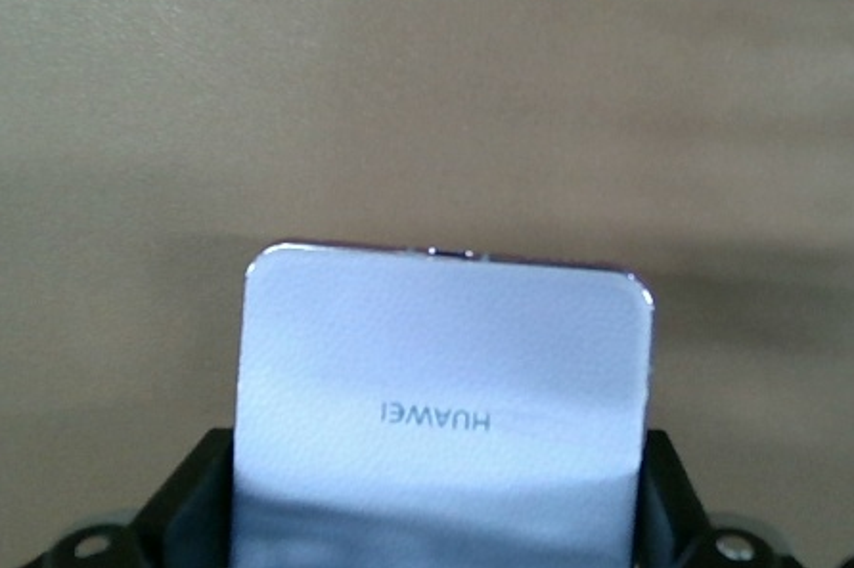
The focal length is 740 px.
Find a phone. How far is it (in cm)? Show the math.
Position in the image: (439, 429)
Opposite edges: (233, 441), (638, 465)
Span in the image = sqrt((638 - 233)^2 + (465 - 441)^2) = 406 px
Actual span: about 7.1 cm
Distance = focal length * actual span / span in the image = 740 * 7.1 / 406 = 12.9 cm
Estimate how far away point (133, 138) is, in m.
0.17
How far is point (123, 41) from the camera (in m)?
0.17
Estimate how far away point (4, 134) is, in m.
0.17
